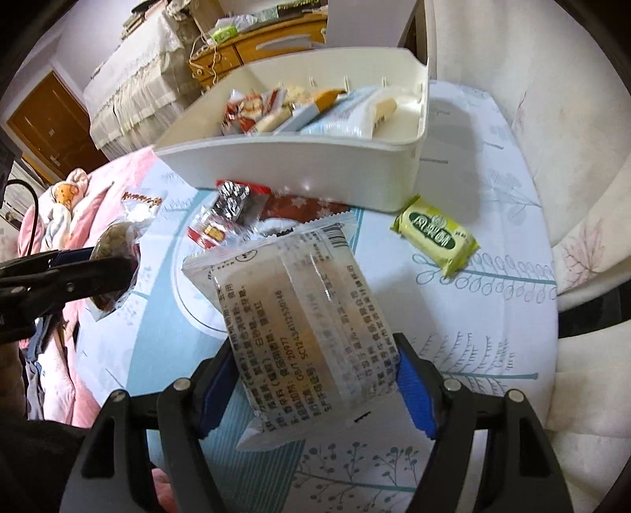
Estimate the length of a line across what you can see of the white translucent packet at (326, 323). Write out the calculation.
Actual size ≈ 6.4 cm
Edge pixels: (233, 352), (379, 307)
Size in the image = sqrt((379 - 233)^2 + (352 - 307)^2) = 153 px
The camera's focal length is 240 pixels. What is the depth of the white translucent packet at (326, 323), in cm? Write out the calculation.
Distance from the camera = focal length * actual size / size in the image = 240 * 6.4 / 153 = 10.0 cm
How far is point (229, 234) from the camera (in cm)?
23.8
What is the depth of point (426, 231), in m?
0.178
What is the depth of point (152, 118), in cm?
112.4
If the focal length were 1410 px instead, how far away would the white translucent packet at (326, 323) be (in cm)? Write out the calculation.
Distance from the camera = focal length * actual size / size in the image = 1410 * 6.4 / 153 = 59.0 cm
